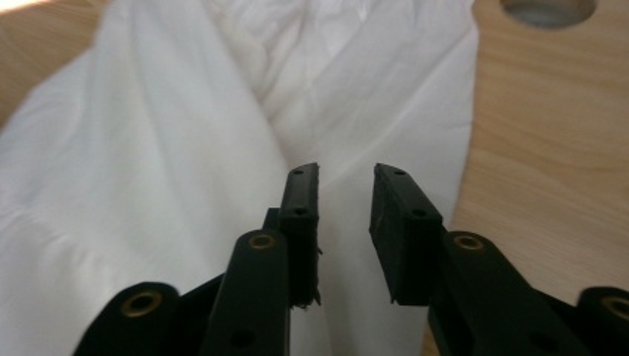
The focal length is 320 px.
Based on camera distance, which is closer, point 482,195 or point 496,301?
point 496,301

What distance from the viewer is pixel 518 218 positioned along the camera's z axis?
135 mm

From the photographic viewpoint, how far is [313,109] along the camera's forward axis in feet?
0.57

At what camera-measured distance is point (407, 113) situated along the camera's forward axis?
16.5 cm

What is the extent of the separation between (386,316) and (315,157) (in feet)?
0.26

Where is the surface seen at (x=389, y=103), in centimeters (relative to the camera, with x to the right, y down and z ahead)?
(4.0, -3.9, 17.0)

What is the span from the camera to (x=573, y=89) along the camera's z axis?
0.516 ft

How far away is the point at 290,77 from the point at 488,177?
117mm

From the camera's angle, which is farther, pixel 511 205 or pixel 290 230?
pixel 511 205

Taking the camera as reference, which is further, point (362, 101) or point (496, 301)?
point (362, 101)

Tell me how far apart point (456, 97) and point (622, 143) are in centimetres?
7.2

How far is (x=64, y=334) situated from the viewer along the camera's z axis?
12.6 centimetres

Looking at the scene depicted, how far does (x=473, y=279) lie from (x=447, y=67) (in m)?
0.15

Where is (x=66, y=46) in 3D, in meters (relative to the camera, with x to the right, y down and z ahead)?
(-0.185, -0.098, 0.239)

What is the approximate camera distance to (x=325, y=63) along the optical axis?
18.9 cm

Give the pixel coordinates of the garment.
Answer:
(150,149)

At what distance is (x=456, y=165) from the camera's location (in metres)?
0.15

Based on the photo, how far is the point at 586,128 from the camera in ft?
0.48
